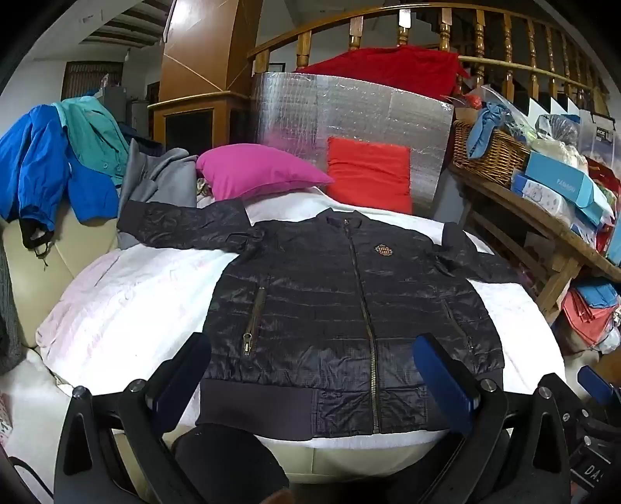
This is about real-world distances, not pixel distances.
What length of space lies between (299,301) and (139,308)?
29.6 centimetres

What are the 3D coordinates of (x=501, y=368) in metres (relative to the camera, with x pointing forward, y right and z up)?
(0.261, 0.306, -0.164)

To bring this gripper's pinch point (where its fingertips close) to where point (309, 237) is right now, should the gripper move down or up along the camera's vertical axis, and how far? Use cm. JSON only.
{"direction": "up", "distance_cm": 10.4}

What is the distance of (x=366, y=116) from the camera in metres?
0.94

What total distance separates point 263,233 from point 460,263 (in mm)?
461

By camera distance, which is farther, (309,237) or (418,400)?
(309,237)

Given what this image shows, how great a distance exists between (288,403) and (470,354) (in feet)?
0.91

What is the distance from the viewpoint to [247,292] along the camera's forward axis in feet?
1.26

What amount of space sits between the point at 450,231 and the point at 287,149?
34.26 inches

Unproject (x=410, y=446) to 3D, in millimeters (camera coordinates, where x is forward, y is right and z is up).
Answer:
(224, 132, -238)

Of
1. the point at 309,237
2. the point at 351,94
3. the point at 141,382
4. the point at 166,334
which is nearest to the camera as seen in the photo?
the point at 141,382

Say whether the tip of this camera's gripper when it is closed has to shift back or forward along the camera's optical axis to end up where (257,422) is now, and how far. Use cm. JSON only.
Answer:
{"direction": "forward", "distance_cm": 9.4}

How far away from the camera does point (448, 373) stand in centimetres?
7.1

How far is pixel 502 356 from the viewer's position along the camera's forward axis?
275 mm

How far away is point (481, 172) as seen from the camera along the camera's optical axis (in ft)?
2.29

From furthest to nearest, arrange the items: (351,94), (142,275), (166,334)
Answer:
(351,94)
(142,275)
(166,334)

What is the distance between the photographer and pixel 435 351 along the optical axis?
8.6cm

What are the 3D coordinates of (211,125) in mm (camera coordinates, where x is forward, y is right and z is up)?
(834, -425, 607)

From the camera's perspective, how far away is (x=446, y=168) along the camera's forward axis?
3.394ft

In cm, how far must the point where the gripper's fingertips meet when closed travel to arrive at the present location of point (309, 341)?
18.4

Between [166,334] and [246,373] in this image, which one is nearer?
[246,373]

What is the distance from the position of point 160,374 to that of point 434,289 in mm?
471

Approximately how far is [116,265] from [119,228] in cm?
12.6

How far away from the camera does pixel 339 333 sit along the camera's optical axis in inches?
12.52

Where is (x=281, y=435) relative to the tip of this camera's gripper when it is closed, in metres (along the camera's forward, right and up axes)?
(0.090, -0.033, -0.158)

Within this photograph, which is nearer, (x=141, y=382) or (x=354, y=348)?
(x=141, y=382)

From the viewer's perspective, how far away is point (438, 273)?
0.49m
